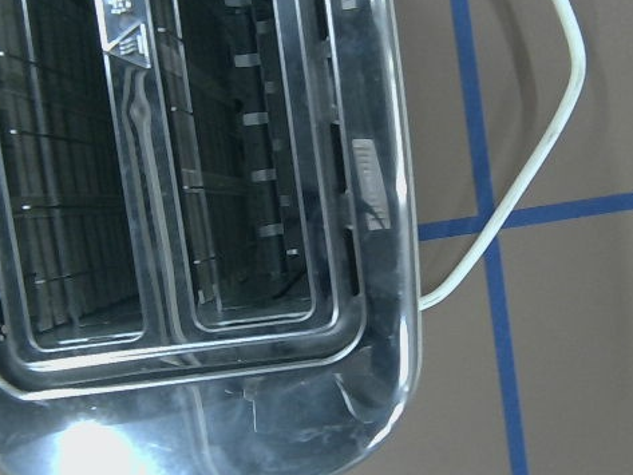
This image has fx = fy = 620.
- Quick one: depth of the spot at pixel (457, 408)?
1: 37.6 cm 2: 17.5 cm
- 1
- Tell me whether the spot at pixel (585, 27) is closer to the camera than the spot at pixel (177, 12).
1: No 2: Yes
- 1
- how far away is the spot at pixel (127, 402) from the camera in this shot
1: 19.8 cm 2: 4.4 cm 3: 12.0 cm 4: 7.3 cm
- 1
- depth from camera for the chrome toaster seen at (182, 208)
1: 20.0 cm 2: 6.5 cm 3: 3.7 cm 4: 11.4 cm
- 1
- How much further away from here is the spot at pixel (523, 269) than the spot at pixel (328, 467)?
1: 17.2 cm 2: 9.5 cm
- 1
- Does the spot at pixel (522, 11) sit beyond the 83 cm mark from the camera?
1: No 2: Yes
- 1
